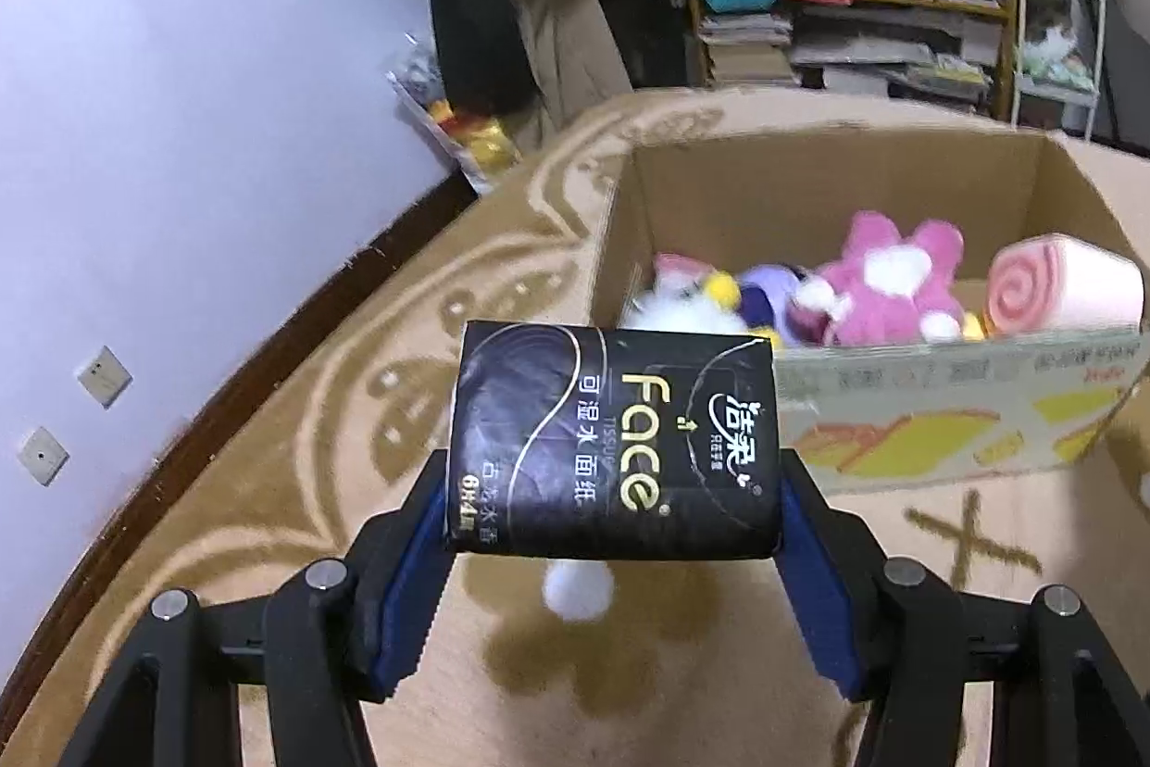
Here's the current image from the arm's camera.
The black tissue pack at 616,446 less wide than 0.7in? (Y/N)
N
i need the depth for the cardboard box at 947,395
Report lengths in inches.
7.2in
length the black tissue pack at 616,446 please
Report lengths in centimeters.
6.2cm
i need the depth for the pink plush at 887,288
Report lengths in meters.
0.229m
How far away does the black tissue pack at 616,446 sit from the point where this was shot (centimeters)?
10.0cm
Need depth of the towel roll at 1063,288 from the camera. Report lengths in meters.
0.172m
